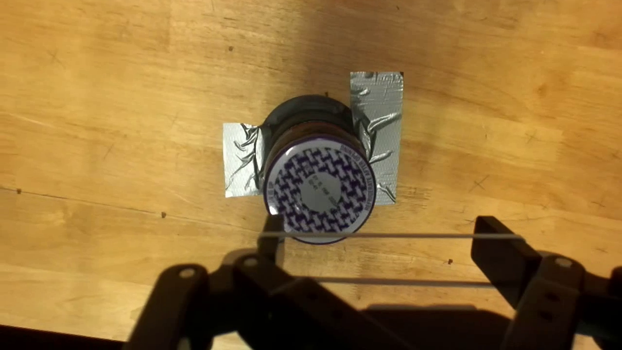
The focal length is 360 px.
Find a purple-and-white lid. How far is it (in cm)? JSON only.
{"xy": [320, 181], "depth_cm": 20.4}
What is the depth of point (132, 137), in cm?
32.7
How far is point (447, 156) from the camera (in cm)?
33.8
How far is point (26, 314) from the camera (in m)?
0.370
